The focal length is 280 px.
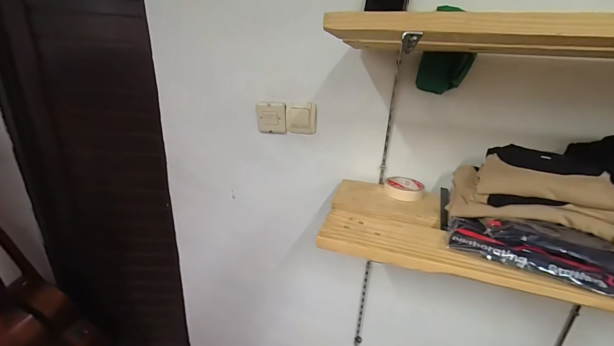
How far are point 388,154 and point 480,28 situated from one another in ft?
1.067

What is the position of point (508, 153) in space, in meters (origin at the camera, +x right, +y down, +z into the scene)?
(0.379, -0.037, 0.533)

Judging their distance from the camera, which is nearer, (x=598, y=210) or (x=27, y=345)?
(x=598, y=210)

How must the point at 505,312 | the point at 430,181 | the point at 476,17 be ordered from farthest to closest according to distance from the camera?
the point at 505,312 → the point at 430,181 → the point at 476,17

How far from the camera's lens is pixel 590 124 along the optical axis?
1.864ft

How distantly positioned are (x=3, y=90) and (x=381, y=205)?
1567mm

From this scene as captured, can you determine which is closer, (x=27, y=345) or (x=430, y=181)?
(x=430, y=181)

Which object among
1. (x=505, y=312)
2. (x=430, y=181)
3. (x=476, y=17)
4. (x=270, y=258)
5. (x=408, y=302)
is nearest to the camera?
(x=476, y=17)

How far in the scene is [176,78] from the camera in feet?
2.980

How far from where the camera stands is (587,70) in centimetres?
53.6

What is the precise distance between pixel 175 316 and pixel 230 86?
1469mm

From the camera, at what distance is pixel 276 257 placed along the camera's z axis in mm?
1006

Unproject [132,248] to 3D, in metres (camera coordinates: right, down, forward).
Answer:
(-0.983, 0.425, 1.595)

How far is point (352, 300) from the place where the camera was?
1.028m

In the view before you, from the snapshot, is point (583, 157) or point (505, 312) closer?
point (583, 157)

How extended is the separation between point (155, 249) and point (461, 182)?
1.652 m

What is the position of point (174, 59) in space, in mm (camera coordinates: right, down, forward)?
(-418, -358, 893)

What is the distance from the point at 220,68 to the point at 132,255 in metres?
1.196

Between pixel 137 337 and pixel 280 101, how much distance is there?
1639 millimetres

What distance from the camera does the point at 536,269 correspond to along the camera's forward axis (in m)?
0.400

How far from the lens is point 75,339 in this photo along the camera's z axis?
4.263ft

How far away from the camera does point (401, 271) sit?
2.923ft

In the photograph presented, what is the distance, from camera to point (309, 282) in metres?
1.041
